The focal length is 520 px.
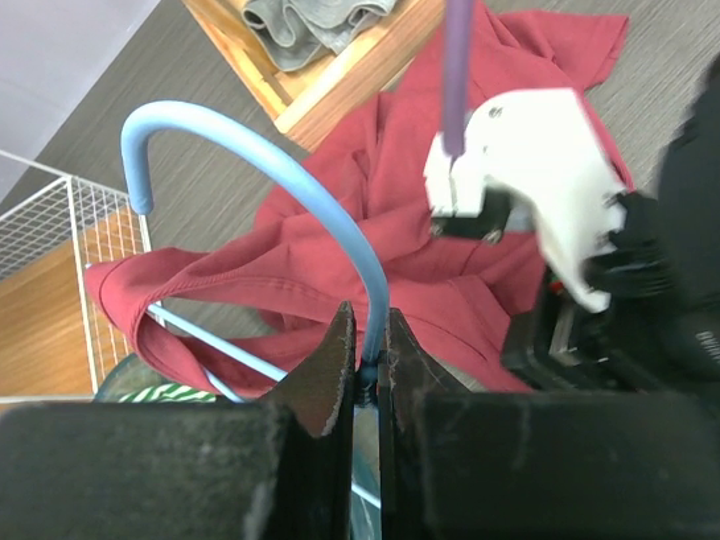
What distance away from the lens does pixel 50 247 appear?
0.564 m

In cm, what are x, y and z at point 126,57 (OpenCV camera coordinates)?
(-26.0, -23.7, 57.9)

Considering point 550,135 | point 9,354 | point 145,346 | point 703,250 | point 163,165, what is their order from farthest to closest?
point 9,354
point 163,165
point 145,346
point 550,135
point 703,250

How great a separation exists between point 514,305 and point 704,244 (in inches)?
10.01

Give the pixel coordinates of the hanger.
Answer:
(297,177)

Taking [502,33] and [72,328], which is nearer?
[502,33]

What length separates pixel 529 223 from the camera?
0.174 meters

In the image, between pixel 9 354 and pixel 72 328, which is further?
pixel 9 354

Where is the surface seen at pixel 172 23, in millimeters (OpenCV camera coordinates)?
(-201, -265, 554)

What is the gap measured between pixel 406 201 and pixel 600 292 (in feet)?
0.692

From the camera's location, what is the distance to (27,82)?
56.2 cm

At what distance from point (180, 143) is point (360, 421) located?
325mm

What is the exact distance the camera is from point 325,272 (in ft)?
1.038

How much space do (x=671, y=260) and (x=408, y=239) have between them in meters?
0.258

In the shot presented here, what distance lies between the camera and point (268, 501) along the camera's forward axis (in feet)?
0.112

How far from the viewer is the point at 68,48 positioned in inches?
22.04

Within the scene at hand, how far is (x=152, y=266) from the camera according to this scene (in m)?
0.280

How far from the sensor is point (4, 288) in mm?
585
